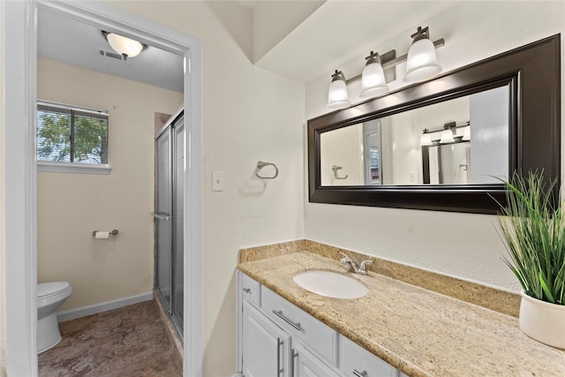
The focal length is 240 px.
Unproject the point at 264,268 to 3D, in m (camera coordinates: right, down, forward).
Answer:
(-0.10, 0.46, 1.36)

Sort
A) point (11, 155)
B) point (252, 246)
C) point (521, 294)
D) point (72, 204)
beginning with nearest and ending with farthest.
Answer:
point (521, 294)
point (11, 155)
point (252, 246)
point (72, 204)

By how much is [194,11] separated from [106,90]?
1.59 m

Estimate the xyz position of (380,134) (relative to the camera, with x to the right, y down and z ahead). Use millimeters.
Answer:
(536, -293, 1303)

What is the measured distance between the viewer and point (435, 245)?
41.7 inches

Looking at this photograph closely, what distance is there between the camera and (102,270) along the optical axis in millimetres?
2340

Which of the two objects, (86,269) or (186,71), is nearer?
(186,71)

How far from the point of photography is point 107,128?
92.7 inches

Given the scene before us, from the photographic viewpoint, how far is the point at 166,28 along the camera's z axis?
1262 millimetres

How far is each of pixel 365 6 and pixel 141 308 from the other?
9.89 ft

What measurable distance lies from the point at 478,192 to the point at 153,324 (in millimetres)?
2584

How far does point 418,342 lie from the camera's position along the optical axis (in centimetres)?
70

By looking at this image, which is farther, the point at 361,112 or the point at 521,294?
the point at 361,112

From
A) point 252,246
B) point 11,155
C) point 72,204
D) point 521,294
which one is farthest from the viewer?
point 72,204

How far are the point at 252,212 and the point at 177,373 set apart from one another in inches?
47.2

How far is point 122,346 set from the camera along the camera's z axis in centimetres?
185

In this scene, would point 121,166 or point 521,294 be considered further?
point 121,166

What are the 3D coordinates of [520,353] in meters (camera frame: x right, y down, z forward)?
(0.65, 0.45, 0.65)

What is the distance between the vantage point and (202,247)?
135cm

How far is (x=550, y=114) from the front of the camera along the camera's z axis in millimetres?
773

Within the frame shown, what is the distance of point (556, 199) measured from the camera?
0.77 metres

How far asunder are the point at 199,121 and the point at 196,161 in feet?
0.74

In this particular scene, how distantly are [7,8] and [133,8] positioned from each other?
1.51ft
